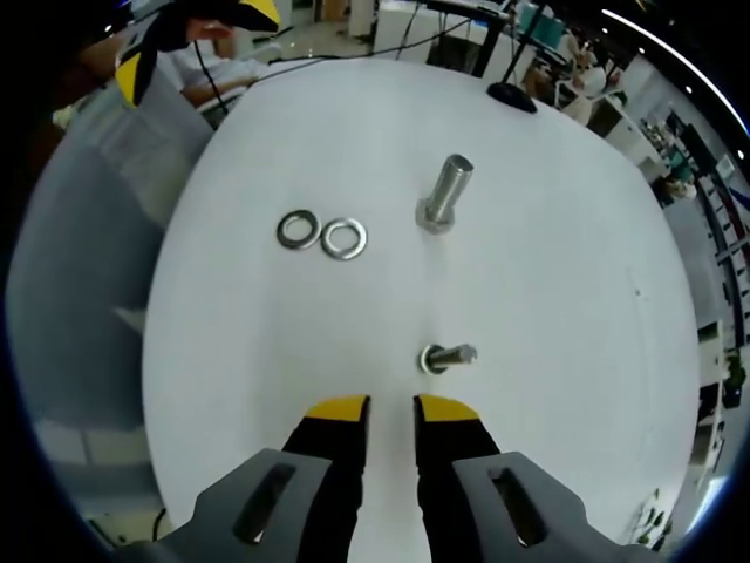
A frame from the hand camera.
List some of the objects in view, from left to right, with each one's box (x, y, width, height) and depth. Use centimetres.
metal washer: [277, 210, 45, 40], 18.4 cm
metal washer: [321, 218, 46, 42], 17.6 cm
silver metal bolt: [416, 154, 57, 81], 18.1 cm
metal washer: [417, 345, 29, 30], 15.5 cm
silver metal bolt: [418, 344, 60, 30], 13.9 cm

